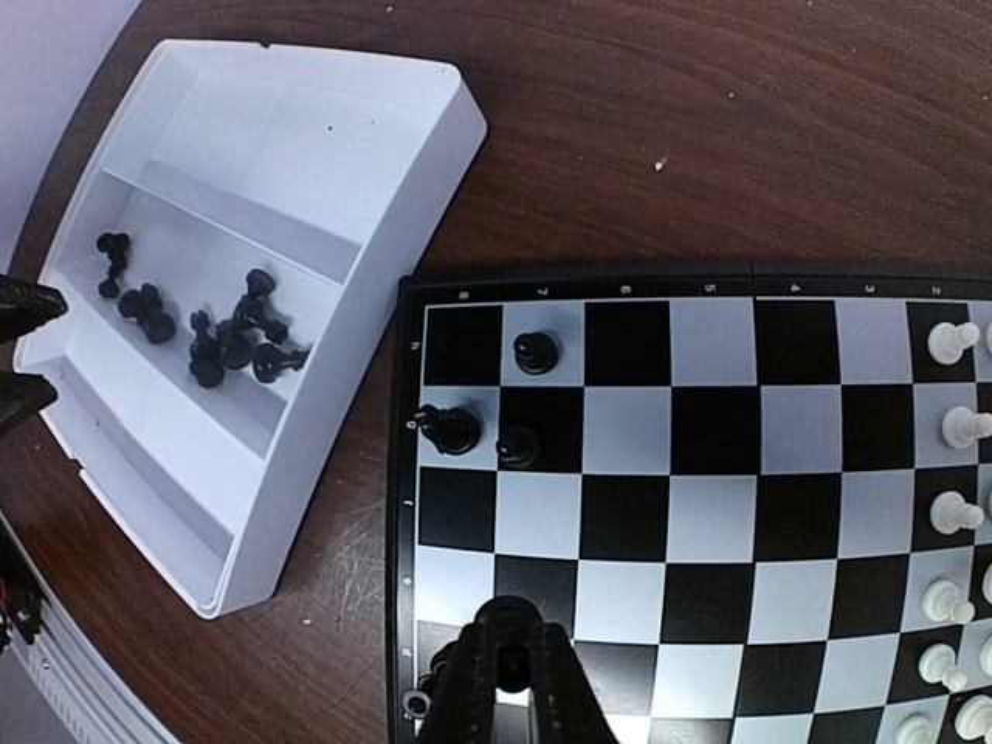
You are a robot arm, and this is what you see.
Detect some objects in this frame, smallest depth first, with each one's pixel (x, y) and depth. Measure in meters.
white chess piece: [947, 341]; 0.148 m
chessboard: [721, 484]; 0.171 m
white plastic tray: [332, 172]; 0.252 m

